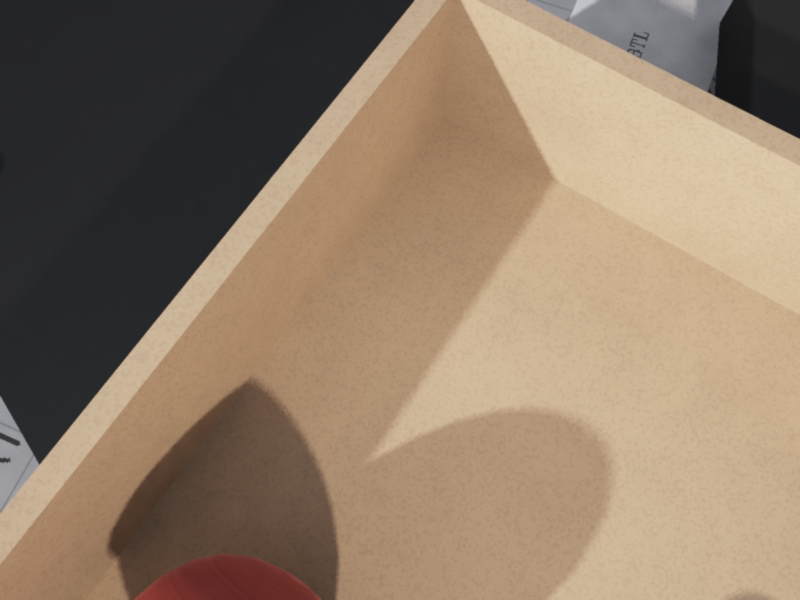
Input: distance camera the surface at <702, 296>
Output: 27.1 cm
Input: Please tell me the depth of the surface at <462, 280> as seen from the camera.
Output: 27.4 cm
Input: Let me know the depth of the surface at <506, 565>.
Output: 24.0 cm
